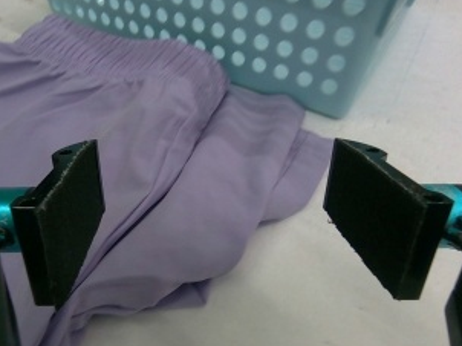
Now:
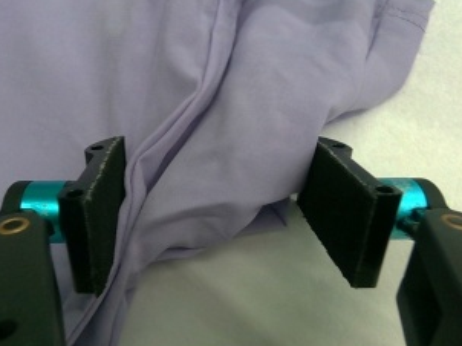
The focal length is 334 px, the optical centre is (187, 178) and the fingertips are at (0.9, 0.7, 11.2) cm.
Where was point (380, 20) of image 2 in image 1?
[296, 153]
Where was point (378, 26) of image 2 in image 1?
[294, 158]
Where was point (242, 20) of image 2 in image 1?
[196, 144]
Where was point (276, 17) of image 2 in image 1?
[218, 146]
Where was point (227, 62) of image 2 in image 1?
[177, 174]
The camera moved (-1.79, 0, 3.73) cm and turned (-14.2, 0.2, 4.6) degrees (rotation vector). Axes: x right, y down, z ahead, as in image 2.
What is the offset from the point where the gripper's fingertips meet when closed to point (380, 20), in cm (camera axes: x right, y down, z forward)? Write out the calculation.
Same point in image 1: (296, 153)
Lens distortion: small
With the camera's turn undone = (296, 153) rotated by (14.2, -0.2, -4.6) degrees = (295, 57)
Shift in x = 295 - 380 = -85 px
Pixels from centre = 295 - 187 = 108 px
Depth = (focal length * move right - pixels from centre * move ahead) / shift = (334 * (-1.79) - 108 * 3.73) / (-85) = (-597.86 - 402.84) / (-85) = -1000.7 / (-85) = 11.8 cm
Right of the camera = (x - centre x) * depth / focal length = (380 - 187) * 11.8 / 334 = 6.8 cm
Down from the camera = (y - centre y) * depth / focal length = (20 - 178) * 11.8 / 334 = -5.6 cm
From the fingertips = (right, down, depth) - fingertips = (6.8, -5.6, 11.8) - (0.9, 0.7, 11.2) = (5.9, -6.3, 0.6) cm
Between the fingers? no
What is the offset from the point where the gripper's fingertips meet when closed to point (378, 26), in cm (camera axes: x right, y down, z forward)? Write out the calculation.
Same point in image 1: (294, 158)
Lens distortion: small
With the camera's turn undone = (294, 158) rotated by (14.2, -0.2, -4.6) degrees = (293, 63)
Shift in x = 293 - 378 = -85 px
Pixels from centre = 293 - 187 = 106 px
Depth = (focal length * move right - pixels from centre * move ahead) / shift = (334 * (-1.79) - 106 * 3.73) / (-85) = (-597.86 - 395.38) / (-85) = -993.24 / (-85) = 11.7 cm
Right of the camera = (x - centre x) * depth / focal length = (378 - 187) * 11.7 / 334 = 6.7 cm
Down from the camera = (y - centre y) * depth / focal length = (26 - 178) * 11.7 / 334 = -5.3 cm
From the fingertips = (right, down, depth) - fingertips = (6.7, -5.3, 11.7) - (0.9, 0.7, 11.2) = (5.8, -6.0, 0.5) cm
Between the fingers? no
